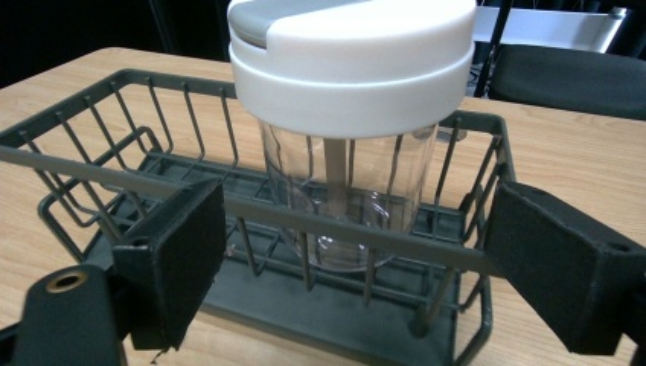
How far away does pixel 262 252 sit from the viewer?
0.195 m

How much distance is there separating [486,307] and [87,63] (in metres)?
0.604

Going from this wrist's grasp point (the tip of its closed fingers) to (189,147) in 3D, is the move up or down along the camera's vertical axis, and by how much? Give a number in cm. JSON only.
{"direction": "up", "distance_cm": 4.1}

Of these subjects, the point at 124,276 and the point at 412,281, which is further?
the point at 412,281

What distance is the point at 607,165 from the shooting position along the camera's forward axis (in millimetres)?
291

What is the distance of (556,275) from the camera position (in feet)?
0.227

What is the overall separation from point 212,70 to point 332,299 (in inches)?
15.52

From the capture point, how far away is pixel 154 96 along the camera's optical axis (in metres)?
0.218

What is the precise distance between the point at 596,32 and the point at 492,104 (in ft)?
4.867

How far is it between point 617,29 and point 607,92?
1.015 m

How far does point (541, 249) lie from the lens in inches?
2.87

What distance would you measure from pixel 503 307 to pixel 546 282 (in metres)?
0.147

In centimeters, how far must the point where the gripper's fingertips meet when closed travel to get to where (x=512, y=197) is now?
4.9

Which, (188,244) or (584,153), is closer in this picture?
(188,244)

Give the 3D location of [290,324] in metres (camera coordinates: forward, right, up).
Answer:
(0.177, -0.017, -0.076)

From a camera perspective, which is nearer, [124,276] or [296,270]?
[124,276]

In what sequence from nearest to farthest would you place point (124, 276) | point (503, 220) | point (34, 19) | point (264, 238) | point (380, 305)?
point (124, 276)
point (503, 220)
point (380, 305)
point (264, 238)
point (34, 19)

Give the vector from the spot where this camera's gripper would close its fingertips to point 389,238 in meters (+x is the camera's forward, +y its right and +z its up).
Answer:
(0.005, 0.015, -0.013)

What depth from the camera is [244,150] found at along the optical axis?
0.314m

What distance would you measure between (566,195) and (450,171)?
90mm

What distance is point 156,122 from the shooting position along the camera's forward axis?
360 millimetres

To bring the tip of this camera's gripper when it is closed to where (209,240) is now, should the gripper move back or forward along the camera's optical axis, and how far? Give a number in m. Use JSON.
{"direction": "back", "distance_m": 0.030}

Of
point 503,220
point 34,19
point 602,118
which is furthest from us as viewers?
point 34,19

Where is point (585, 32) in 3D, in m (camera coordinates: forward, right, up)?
(1.392, 1.114, 0.634)

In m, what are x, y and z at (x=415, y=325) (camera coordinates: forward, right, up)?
(0.163, 0.046, -0.070)

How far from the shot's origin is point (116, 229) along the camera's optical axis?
198mm

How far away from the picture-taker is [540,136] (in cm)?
32.7
